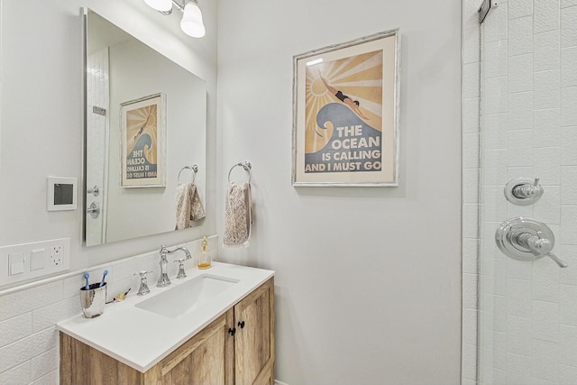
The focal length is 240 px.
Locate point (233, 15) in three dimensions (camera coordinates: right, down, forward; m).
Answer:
(-0.37, -1.20, 1.63)

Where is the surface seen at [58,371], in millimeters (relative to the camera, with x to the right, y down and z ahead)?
(-851, 660, 891)

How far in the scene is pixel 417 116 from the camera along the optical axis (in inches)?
45.2

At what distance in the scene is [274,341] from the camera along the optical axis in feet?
4.83

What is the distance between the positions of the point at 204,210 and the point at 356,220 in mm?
963

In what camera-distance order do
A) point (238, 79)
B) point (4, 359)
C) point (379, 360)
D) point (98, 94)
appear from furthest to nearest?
point (238, 79), point (379, 360), point (98, 94), point (4, 359)

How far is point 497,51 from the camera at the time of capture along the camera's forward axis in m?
0.98

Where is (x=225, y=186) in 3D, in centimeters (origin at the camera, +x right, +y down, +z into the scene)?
(-43, -4, 166)

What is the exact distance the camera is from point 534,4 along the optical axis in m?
0.90

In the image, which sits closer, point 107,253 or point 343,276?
point 107,253

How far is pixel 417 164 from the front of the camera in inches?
45.3

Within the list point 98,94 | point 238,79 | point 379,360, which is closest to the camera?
point 98,94

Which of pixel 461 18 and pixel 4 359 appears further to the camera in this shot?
pixel 461 18

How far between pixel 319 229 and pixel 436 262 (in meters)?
0.58

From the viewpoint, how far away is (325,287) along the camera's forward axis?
1.36 metres

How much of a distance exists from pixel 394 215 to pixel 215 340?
98 centimetres

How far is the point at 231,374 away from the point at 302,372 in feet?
1.81

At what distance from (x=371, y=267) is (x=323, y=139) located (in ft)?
2.39

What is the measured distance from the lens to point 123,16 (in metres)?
1.12

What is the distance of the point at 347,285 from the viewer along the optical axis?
4.28 feet

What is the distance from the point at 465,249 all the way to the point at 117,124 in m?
1.66

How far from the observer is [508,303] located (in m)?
0.97

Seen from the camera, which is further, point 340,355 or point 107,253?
point 340,355
